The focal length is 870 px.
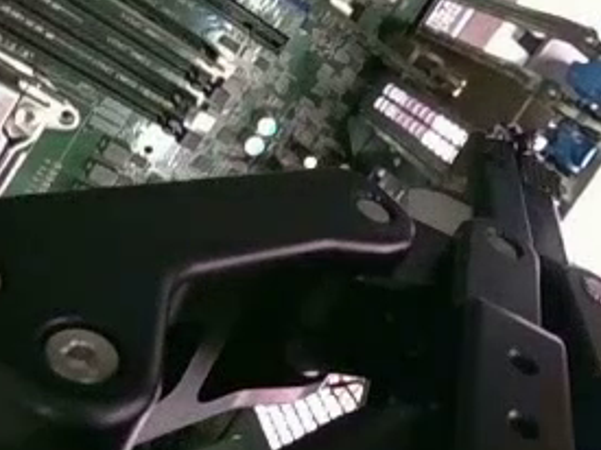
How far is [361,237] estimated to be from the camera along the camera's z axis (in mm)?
107

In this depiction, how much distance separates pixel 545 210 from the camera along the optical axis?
0.14 m

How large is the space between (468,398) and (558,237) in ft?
0.19

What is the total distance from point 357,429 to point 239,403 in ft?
0.09

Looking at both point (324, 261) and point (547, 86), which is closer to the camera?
point (324, 261)

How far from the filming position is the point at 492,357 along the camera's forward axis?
0.296ft

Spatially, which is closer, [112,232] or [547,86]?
[112,232]

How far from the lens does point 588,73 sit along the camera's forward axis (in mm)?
254

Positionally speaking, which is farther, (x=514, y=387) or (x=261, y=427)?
(x=261, y=427)

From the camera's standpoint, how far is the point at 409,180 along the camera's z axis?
1.083 ft

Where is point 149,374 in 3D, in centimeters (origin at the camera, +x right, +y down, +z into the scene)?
(-1.3, 1.3, 7.6)

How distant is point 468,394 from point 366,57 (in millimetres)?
295

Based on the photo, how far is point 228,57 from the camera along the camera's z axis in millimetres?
348

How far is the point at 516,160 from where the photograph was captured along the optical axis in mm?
146

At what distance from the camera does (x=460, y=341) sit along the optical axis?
9.3 cm

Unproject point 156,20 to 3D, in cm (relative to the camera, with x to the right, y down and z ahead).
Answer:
(-5.3, -7.7, 33.6)

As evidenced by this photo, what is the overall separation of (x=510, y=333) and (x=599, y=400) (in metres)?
0.01

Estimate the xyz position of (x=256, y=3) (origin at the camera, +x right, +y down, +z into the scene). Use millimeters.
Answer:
(-16, -86, 344)

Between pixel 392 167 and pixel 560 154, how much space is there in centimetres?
10.2

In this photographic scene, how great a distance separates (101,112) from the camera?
1.131 ft

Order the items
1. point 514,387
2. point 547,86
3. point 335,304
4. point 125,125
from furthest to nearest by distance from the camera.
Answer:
point 125,125
point 547,86
point 335,304
point 514,387

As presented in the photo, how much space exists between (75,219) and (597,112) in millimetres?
192

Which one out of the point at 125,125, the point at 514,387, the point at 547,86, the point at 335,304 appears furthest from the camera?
the point at 125,125
